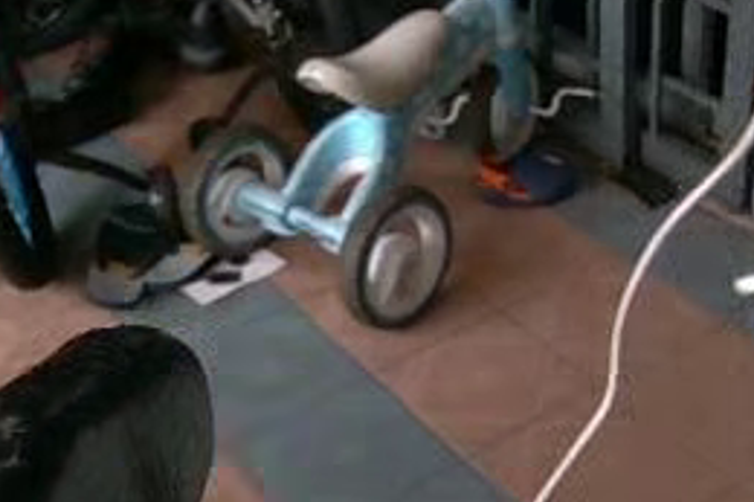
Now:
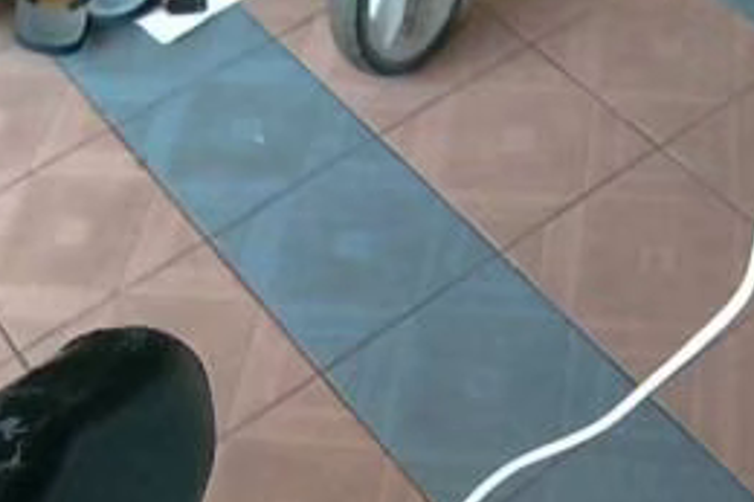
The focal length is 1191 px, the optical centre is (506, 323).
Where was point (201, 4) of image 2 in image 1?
[237, 277]
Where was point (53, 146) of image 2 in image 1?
hidden
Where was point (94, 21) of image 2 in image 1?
[148, 287]
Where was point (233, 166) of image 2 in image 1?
[251, 394]
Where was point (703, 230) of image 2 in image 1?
[630, 445]
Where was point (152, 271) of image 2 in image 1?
hidden
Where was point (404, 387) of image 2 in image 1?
out of view
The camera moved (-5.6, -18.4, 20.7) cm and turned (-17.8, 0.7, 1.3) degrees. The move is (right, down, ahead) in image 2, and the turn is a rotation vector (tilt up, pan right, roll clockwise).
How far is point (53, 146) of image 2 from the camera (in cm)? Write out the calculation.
In image 1: hidden, so can't triangulate
Estimated depth ≈ 113.8 cm
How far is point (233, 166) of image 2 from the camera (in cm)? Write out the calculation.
In image 1: (251, 394)
Lens distortion: small
With the camera's turn undone = (251, 394) rotated by (17.8, -0.7, -1.3) degrees = (225, 23)
Shift in y = 23 - 166 = -143 px
Pixels from centre = 23 - 323 = -300 px
Depth = (focal length · move down - pixels from centre · move ahead) / shift = (1191 · (-18.4) - (-300) · 20.7) / (-143) = (-21914.4 - (-6210)) / (-143) = -15704.4 / (-143) = 109.8 cm
